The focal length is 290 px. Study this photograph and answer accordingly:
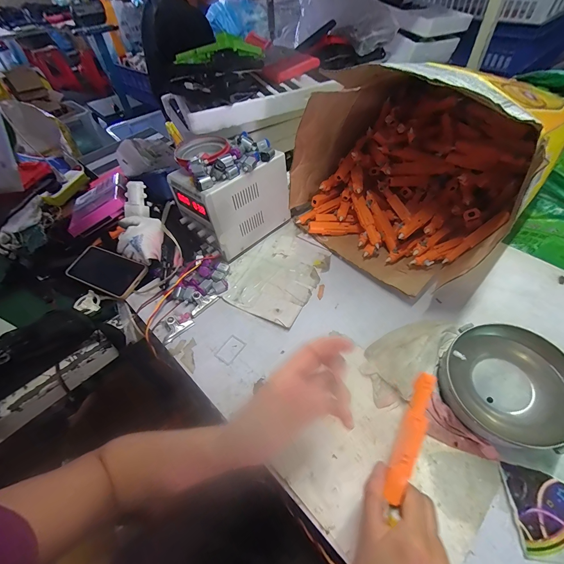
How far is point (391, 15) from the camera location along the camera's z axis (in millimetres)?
776

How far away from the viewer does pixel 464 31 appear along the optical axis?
967 mm

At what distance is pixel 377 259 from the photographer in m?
0.546

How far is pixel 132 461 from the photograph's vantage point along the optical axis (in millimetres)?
291

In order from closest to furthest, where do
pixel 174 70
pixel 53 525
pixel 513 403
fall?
pixel 53 525, pixel 513 403, pixel 174 70

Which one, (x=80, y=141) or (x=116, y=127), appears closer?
(x=116, y=127)

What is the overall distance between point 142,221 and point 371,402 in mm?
486

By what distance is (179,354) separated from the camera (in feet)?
1.478

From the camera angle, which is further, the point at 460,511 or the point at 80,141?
the point at 80,141

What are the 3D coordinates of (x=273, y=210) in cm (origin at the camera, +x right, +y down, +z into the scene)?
(-1.6, -14.3, 57.4)

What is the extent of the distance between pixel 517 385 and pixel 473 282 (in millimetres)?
203

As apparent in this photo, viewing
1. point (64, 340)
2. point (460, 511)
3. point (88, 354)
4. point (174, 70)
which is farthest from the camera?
point (174, 70)

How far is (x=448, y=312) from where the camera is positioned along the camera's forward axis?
19.06 inches

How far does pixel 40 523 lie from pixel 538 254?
0.803 metres

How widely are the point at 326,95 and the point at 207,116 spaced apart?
236mm

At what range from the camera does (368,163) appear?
0.594 metres

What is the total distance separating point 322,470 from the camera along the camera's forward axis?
0.363 meters

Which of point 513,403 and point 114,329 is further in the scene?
point 114,329

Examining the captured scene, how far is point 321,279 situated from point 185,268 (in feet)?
0.830

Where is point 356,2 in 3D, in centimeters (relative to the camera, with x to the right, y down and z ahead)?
(20.2, -75.4, 77.5)

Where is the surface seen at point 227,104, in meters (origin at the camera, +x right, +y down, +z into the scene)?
(-0.106, -0.348, 0.562)

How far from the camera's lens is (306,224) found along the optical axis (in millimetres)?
602

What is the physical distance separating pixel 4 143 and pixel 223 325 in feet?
2.098
